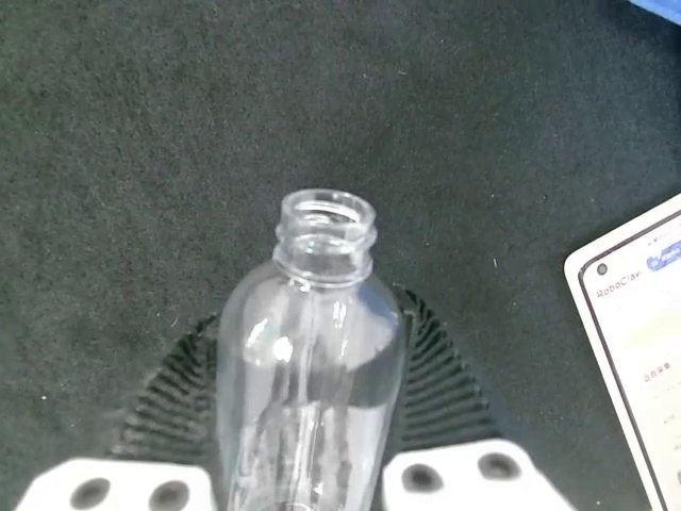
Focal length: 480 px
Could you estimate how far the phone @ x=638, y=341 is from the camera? The depth of the phone @ x=638, y=341 is 209mm.
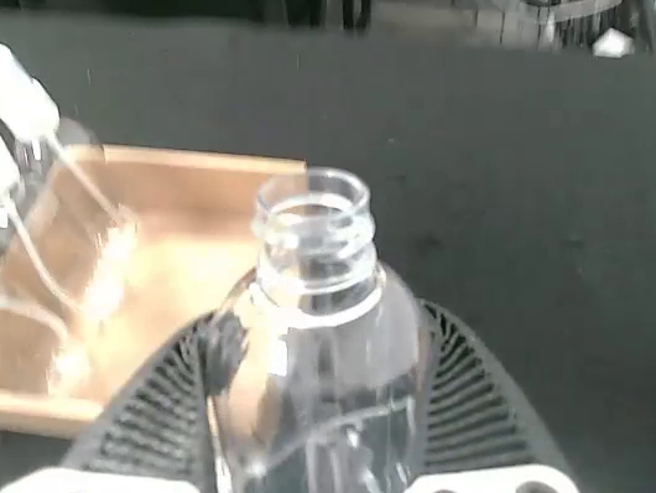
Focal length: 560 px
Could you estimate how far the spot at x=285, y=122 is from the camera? The depth of the spot at x=285, y=122 is 400mm.
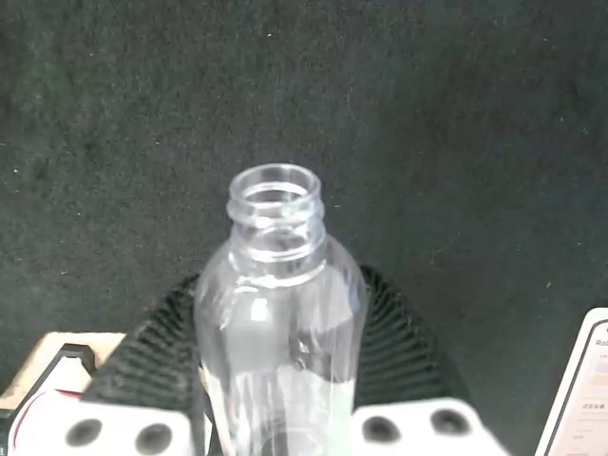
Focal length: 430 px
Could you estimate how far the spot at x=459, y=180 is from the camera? The depth of the spot at x=459, y=180 is 218mm.
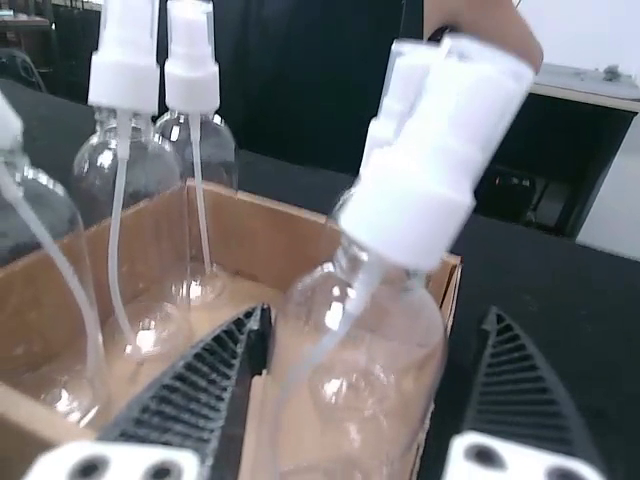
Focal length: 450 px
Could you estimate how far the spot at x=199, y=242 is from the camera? The depth of the spot at x=199, y=242 is 251mm.
